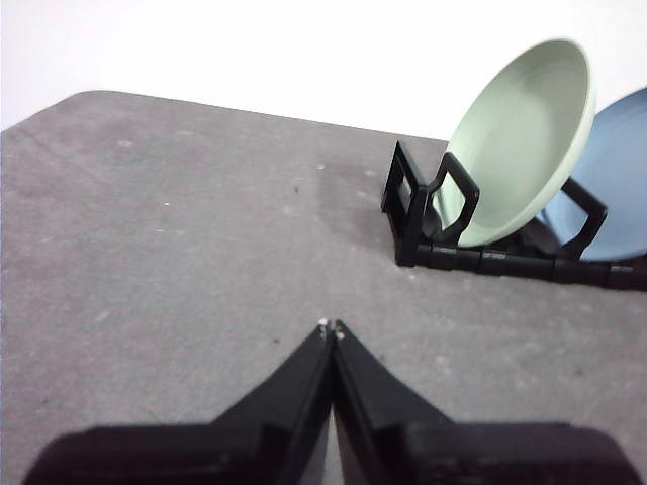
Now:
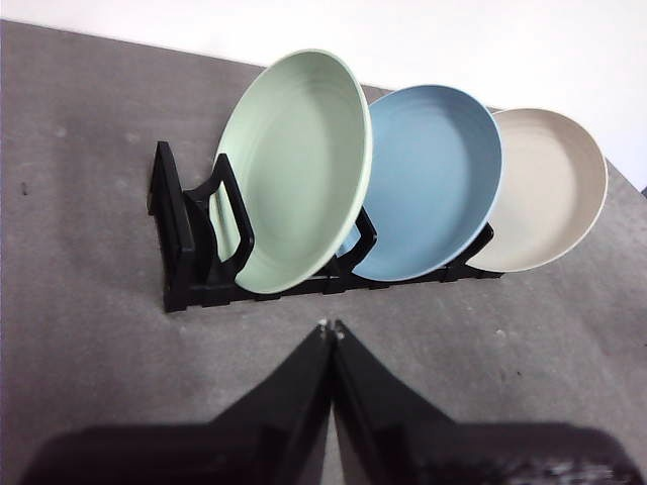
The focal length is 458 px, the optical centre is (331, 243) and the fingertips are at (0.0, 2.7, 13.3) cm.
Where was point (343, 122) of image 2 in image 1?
[567, 90]
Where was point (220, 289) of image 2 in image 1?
[444, 253]
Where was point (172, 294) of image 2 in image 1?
[401, 250]
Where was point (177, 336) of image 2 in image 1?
[406, 280]
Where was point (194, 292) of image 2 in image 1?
[421, 252]
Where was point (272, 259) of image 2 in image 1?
[491, 227]
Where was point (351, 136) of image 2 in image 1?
[575, 96]
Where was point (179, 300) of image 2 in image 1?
[408, 256]
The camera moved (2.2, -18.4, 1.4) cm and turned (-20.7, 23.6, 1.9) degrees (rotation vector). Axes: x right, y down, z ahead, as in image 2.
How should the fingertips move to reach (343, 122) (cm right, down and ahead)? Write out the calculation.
In image 1: (567, 90)
Lens distortion: small
Without the rotation = (567, 90) rotated by (20.7, -23.6, -1.9) degrees = (374, -101)
Shift in y = -101 - 122 = -223 px
Pixels from centre = -101 - 243 = -344 px
Depth = (focal length · move down - pixels from centre · move ahead) / shift = (458 · (-18.4) - (-344) · 1.4) / (-223) = (-8427.2 - (-481.6)) / (-223) = -7945.6 / (-223) = 35.6 cm
Right of the camera = (x - centre x) · depth / focal length = (343 - 331) · 35.6 / 458 = 0.9 cm
Down from the camera = (y - centre y) · depth / focal length = (122 - 243) · 35.6 / 458 = -9.4 cm
Offset = (right, down, depth) - fingertips = (0.9, -9.4, 35.6) - (0.0, 2.7, 13.3) = (0.9, -12.1, 22.3) cm
Between the fingers? no
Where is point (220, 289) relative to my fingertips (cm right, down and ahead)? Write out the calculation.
In image 1: (444, 253)
Lens distortion: small
Without the rotation = (444, 253) rotated by (20.7, -23.6, -1.9) degrees = (249, 79)
Shift in y = 79 - 289 = -210 px
Pixels from centre = 79 - 243 = -164 px
Depth = (focal length · move down - pixels from centre · move ahead) / shift = (458 · (-18.4) - (-164) · 1.4) / (-210) = (-8427.2 - (-229.6)) / (-210) = -8197.6 / (-210) = 39.0 cm
Right of the camera = (x - centre x) · depth / focal length = (220 - 331) · 39.0 / 458 = -9.5 cm
Down from the camera = (y - centre y) · depth / focal length = (289 - 243) · 39.0 / 458 = 3.9 cm
Offset = (right, down, depth) - fingertips = (-9.5, 3.9, 39.0) - (0.0, 2.7, 13.3) = (-9.5, 1.2, 25.7) cm
Between the fingers? no
